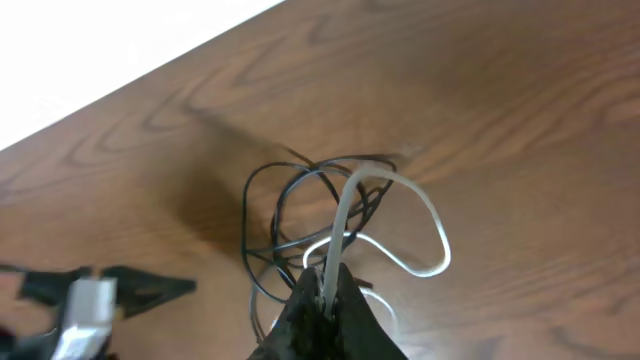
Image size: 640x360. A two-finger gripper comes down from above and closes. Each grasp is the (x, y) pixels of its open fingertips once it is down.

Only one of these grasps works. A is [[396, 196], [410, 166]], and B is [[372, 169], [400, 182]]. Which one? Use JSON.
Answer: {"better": "A", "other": "finger_hits_object"}

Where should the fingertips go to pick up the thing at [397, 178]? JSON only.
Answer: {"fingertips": [[395, 191], [406, 169]]}

